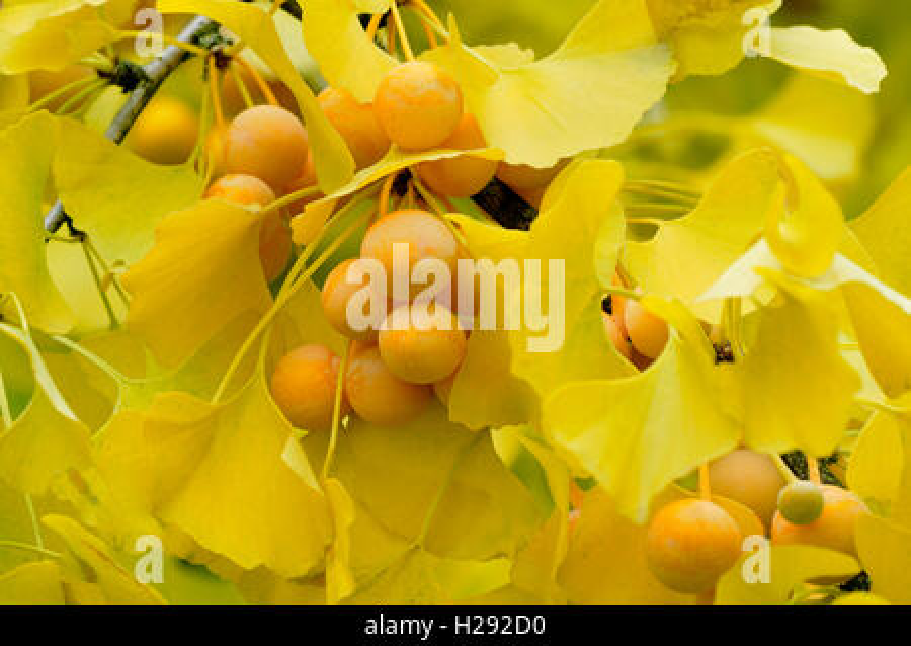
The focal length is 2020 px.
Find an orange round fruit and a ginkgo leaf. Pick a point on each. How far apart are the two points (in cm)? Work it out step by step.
Orange round fruit: at (691, 545), depth ≈ 55.5 cm
Ginkgo leaf: at (571, 280), depth ≈ 55.9 cm
Offset across the image ≈ 8.0 cm
Depth offset = 55.9 - 55.5 = 0.4 cm
Straight-line distance = √(offset across the image² + depth offset²) = √(8.0² + 0.4²) = 8.0 cm
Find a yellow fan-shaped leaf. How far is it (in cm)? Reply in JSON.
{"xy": [646, 420], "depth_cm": 53.2}
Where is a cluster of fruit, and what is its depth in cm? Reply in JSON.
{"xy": [387, 337], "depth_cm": 58.4}
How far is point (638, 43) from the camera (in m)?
0.608
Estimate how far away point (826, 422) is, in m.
0.516
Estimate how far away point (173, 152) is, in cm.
79.9
